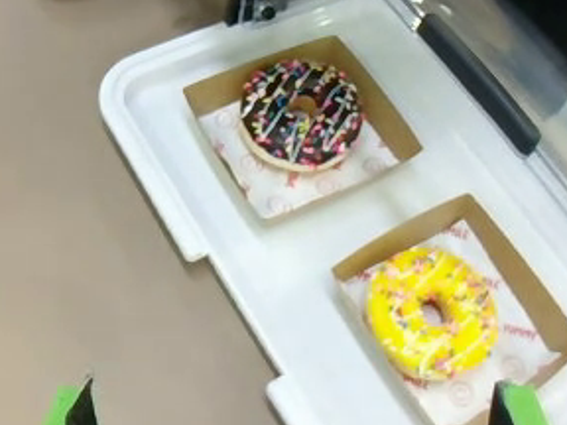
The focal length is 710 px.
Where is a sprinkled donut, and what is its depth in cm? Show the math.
Location: (302, 121)
Edges: (240, 104), (362, 126)
Span in the image = sqrt((362 - 240)^2 + (126 - 104)^2) = 124 px
Physical span: about 9.3 cm
Distance = focal length * physical span / span in the image = 710 * 9.3 / 124 = 53.3 cm
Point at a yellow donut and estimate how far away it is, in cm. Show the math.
Location: (420, 278)
Edges: (403, 252), (461, 370)
Span in the image = sqrt((461 - 403)^2 + (370 - 252)^2) = 131 px
Physical span: about 8.9 cm
Distance = focal length * physical span / span in the image = 710 * 8.9 / 131 = 48.2 cm
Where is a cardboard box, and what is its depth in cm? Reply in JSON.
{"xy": [455, 406], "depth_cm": 45.1}
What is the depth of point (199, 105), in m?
0.55
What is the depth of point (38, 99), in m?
0.55
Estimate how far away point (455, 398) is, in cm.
45.3
